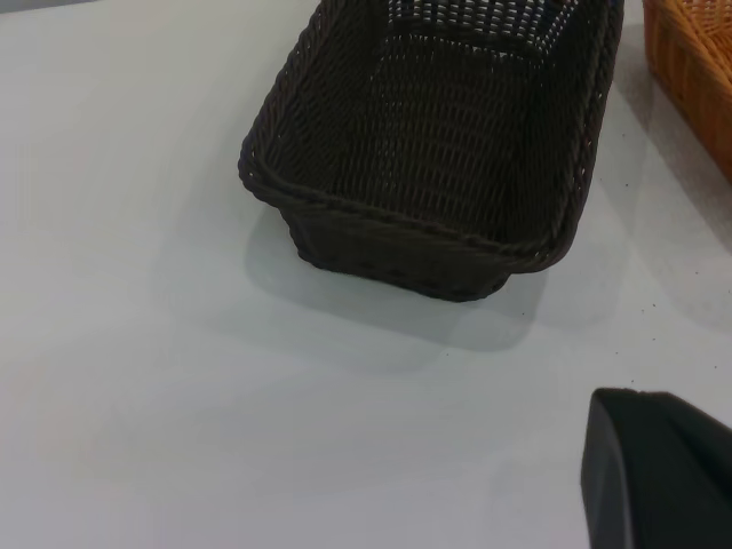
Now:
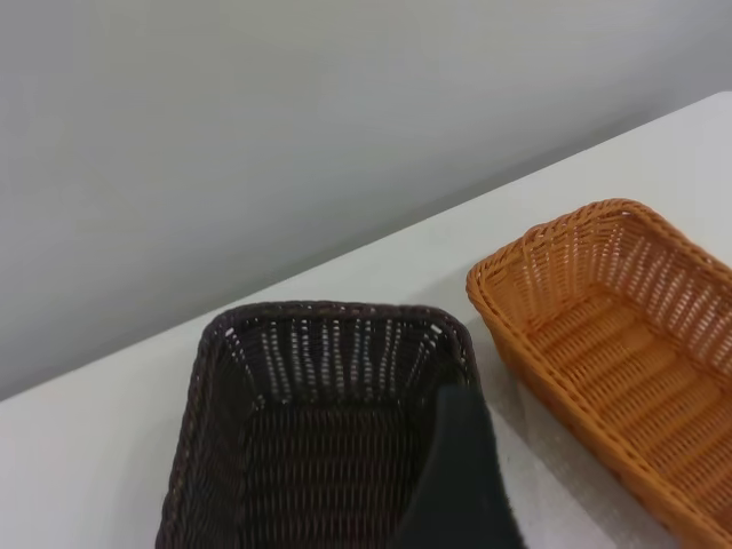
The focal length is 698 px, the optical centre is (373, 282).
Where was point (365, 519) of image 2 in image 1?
[471, 140]
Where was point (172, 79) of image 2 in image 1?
out of view
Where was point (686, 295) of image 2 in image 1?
out of view
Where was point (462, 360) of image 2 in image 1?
[612, 0]
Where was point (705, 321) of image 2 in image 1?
out of view
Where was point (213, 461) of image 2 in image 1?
[351, 34]
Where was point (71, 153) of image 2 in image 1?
out of view
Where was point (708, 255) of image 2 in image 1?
out of view
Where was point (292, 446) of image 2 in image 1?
[419, 72]
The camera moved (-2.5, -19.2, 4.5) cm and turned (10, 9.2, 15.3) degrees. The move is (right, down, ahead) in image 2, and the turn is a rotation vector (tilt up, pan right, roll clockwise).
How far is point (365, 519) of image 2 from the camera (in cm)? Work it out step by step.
Same point in image 1: (471, 140)
Lens distortion: small
Without the rotation = (471, 140) rotated by (-10, -9.2, -15.3) degrees = (335, 258)
Parallax in y = 258 - 519 = -261 px
Pixels from centre = 258 - 282 = -24 px
Depth = (focal length × move down - pixels from centre × move ahead) / parallax = (698 × (-19.2) - (-24) × 4.5) / (-261) = (-13401.6 - (-108)) / (-261) = -13293.6 / (-261) = 50.9 cm
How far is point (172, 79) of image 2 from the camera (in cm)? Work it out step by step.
Same point in image 1: out of view, so can't triangulate
Depth ≈ 54.5 cm
